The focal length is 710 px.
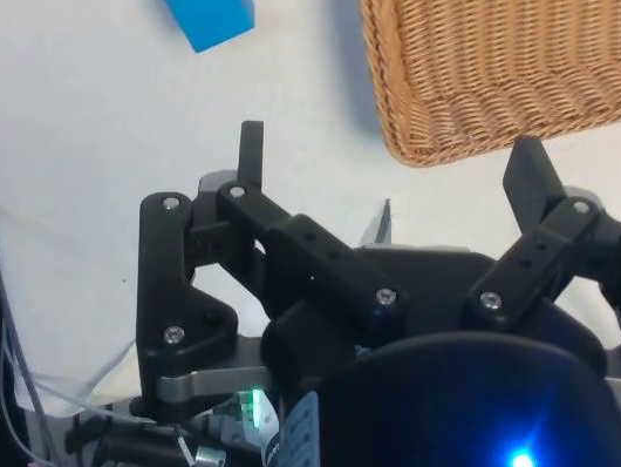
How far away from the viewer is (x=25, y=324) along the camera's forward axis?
0.78m

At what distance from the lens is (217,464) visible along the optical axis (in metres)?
0.90

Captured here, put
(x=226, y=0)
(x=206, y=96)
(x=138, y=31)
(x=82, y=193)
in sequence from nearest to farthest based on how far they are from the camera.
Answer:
(x=226, y=0)
(x=138, y=31)
(x=206, y=96)
(x=82, y=193)

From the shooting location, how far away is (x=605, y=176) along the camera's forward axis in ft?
2.31

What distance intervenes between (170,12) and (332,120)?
0.17 m

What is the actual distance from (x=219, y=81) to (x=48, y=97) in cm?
14.5

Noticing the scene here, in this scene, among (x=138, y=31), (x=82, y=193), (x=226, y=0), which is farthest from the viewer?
(x=82, y=193)

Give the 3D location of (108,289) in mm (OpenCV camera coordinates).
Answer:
(-214, 59, 752)

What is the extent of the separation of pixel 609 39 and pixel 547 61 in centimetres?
5.1

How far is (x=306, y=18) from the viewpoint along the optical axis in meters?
0.58

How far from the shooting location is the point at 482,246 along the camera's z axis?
752 millimetres

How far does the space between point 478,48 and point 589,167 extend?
0.19m

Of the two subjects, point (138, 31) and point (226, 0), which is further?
point (138, 31)

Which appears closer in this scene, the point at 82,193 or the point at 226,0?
the point at 226,0

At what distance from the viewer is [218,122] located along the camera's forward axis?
63.3 centimetres

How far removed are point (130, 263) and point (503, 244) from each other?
1.273 ft

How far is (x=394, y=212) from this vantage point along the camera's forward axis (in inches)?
28.06

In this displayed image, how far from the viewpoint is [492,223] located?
2.402 ft

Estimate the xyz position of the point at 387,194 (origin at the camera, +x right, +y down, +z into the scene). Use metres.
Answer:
(0.075, -0.038, 0.698)

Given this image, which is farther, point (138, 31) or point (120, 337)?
point (120, 337)

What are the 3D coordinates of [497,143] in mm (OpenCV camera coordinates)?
(154, -74, 592)

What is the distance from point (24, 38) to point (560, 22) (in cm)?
42.9

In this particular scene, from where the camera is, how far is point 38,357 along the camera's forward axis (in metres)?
0.81
